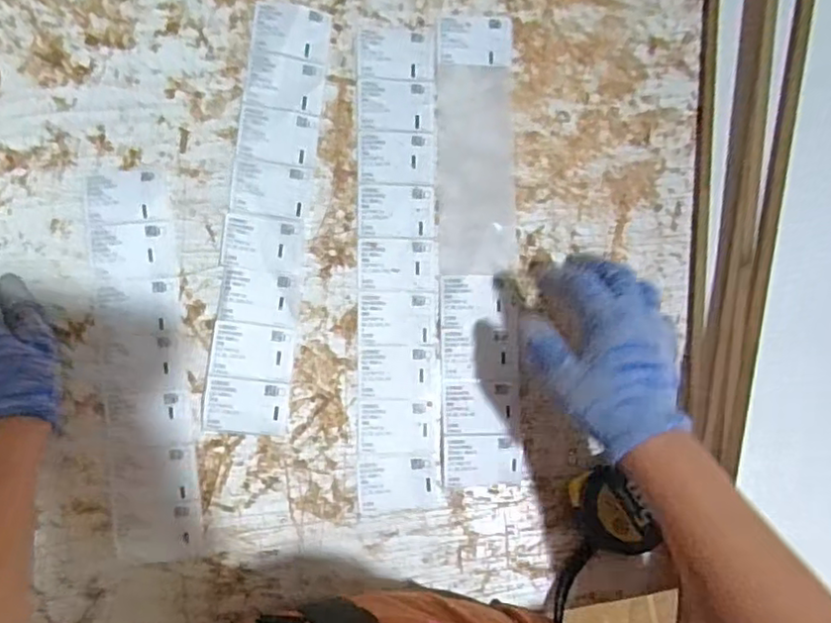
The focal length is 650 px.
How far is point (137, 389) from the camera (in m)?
0.459
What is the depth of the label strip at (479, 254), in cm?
50.5
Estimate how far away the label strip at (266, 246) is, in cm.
47.7
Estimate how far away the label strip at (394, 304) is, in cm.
48.8
